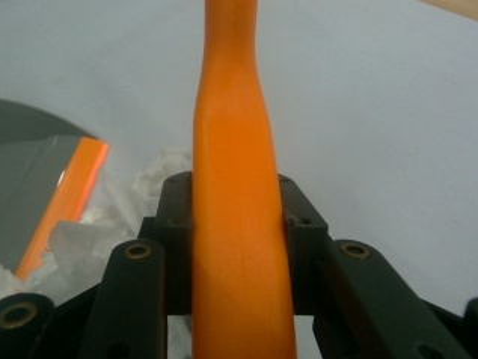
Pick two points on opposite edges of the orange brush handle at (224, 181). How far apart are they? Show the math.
Physical span: about 2.3 cm
Opposite edges: (193, 181), (278, 181)
Span in the image = 278 - 193 = 85 px
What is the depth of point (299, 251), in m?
0.076
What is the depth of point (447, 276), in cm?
14.4
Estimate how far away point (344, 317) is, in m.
0.062
